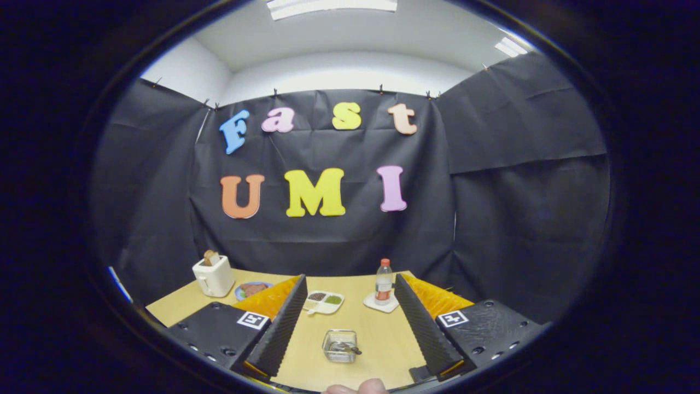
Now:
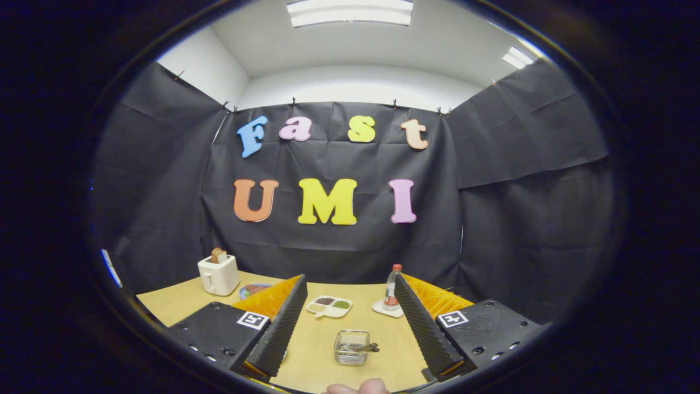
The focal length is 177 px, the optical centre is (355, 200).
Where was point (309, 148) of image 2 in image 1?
[292, 138]
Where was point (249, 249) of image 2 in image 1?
[240, 246]
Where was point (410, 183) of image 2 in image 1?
[399, 169]
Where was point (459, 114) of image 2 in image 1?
[450, 98]
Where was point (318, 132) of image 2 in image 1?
[301, 122]
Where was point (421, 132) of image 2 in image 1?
[409, 117]
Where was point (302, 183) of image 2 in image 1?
[287, 175]
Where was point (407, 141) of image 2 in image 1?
[395, 126]
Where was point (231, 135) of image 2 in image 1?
[213, 132]
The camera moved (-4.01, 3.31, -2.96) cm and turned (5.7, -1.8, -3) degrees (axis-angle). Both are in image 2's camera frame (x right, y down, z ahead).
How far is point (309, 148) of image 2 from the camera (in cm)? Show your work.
In image 1: (292, 138)
Lens distortion: too large to triangulate
Depth by eye ≈ 112.8 cm
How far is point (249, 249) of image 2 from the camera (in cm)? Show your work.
In image 1: (240, 246)
Lens distortion: too large to triangulate
Depth by eye ≈ 93.6 cm
